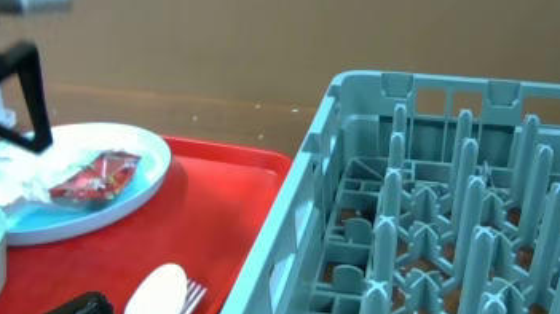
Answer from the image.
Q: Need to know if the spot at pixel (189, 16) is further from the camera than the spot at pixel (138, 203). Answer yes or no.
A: Yes
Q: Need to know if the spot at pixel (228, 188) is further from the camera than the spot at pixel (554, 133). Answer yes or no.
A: Yes
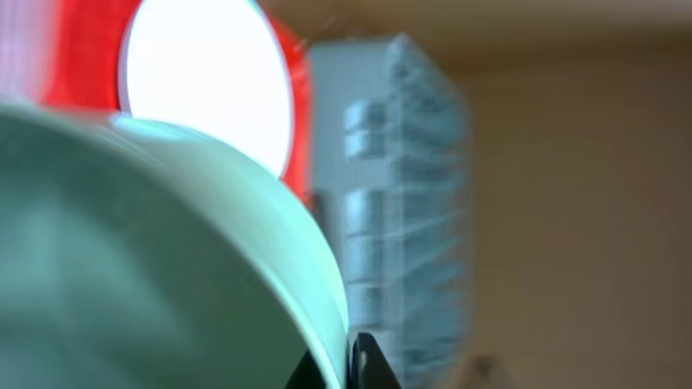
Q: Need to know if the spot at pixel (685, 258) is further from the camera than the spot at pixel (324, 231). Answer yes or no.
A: Yes
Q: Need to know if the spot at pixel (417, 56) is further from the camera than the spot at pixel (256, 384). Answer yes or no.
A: Yes
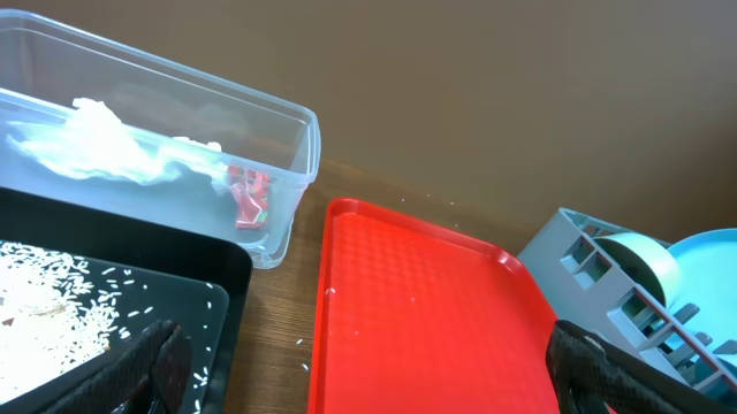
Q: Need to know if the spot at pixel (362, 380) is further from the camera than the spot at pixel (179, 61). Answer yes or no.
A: No
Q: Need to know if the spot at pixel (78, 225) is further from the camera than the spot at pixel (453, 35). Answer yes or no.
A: No
